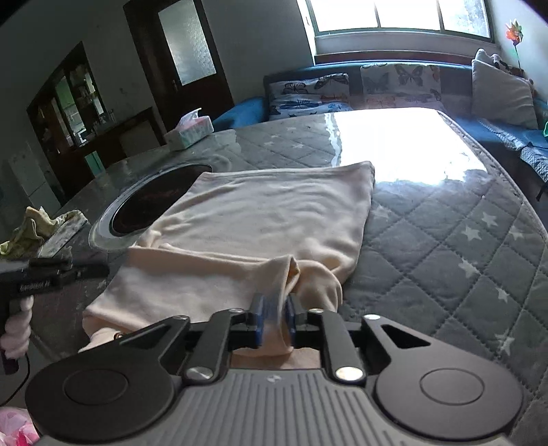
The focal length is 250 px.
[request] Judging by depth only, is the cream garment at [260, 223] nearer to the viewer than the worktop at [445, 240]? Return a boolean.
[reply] False
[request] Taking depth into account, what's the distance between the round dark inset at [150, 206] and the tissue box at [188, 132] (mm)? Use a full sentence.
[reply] The direct distance between the round dark inset at [150, 206] and the tissue box at [188, 132] works out to 307 millimetres.
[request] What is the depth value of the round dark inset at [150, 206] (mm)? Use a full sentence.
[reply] Measured from the camera, the round dark inset at [150, 206] is 433 millimetres away.
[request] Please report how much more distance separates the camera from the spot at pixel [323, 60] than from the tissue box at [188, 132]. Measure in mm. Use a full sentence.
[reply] The distance from the camera to the spot at pixel [323, 60] exceeds that to the tissue box at [188, 132] by 1205 millimetres.
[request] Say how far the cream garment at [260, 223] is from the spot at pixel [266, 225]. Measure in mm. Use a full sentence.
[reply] The direct distance between the cream garment at [260, 223] and the spot at pixel [266, 225] works out to 10 millimetres.
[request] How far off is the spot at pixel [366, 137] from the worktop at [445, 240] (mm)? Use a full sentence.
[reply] The distance separating the worktop at [445, 240] and the spot at pixel [366, 137] is roughly 286 millimetres.
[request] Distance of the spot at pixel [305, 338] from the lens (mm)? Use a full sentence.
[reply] The distance between the lens and the spot at pixel [305, 338] is 92 millimetres.
